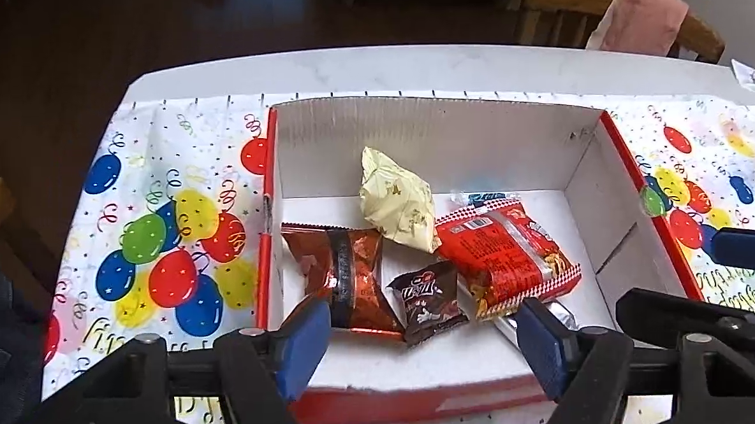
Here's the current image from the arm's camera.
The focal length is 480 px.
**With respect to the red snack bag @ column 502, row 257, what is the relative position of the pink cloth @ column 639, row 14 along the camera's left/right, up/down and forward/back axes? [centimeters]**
37.0cm right, 40.3cm up and 48.9cm forward

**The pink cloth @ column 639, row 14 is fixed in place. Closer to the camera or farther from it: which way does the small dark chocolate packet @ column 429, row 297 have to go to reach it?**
farther

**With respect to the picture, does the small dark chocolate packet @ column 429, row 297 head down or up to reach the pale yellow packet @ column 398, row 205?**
up

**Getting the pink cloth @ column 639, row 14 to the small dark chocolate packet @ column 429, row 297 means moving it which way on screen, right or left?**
left

